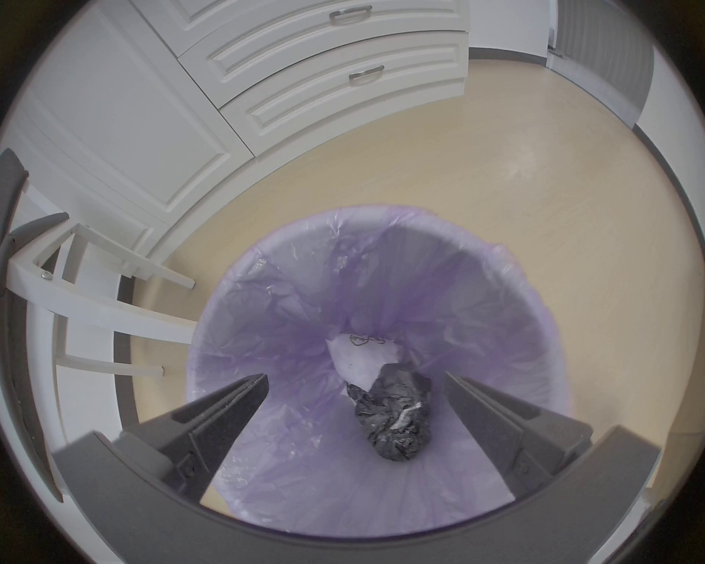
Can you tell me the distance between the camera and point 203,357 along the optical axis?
0.360 ft

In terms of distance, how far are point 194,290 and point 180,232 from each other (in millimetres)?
282

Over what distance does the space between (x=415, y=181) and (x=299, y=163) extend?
1.223 feet

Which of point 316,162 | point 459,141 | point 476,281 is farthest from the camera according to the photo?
point 316,162

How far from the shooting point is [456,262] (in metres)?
0.10

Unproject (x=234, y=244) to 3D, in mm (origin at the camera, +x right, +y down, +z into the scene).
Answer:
(-342, -111, 492)

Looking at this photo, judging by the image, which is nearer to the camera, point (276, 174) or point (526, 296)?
point (526, 296)

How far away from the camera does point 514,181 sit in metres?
0.33

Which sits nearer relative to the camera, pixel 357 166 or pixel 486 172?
pixel 486 172

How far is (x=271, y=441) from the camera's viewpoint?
0.13m

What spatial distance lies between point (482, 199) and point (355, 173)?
31.1cm

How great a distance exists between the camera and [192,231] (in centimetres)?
58.6

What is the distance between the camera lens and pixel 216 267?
0.49m

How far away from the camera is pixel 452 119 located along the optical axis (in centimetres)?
44.2

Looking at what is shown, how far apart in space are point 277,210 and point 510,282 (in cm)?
53.4

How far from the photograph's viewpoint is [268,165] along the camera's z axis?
1.735 ft

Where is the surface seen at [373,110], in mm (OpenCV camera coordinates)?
(69, -556, 485)

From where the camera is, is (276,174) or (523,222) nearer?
(523,222)

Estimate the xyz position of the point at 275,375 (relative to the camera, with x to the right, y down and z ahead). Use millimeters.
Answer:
(-73, 88, 162)

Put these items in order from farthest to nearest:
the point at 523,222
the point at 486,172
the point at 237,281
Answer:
the point at 486,172 → the point at 523,222 → the point at 237,281

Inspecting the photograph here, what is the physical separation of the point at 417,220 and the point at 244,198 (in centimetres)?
65.6

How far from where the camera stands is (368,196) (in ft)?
1.36

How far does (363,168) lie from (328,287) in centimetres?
43.5
